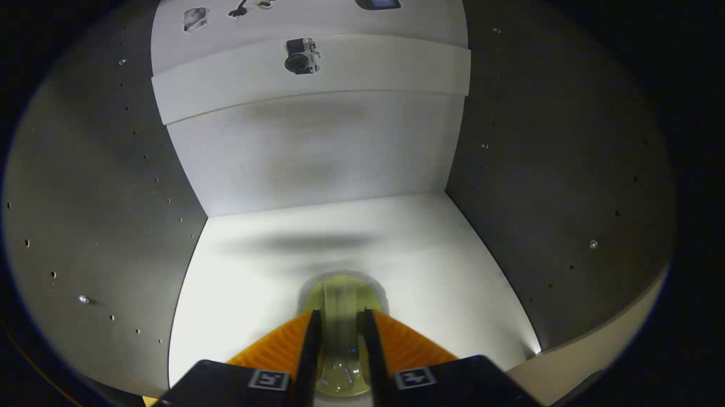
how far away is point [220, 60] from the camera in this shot 0.151 meters
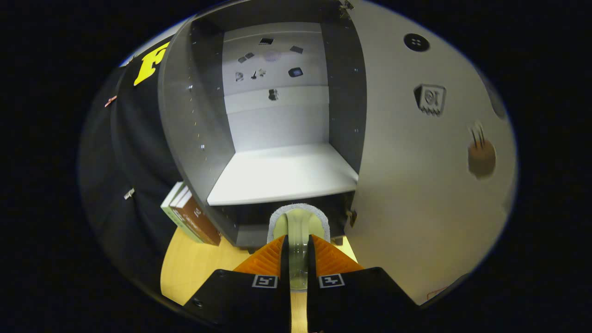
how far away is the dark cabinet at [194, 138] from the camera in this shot 0.256 meters
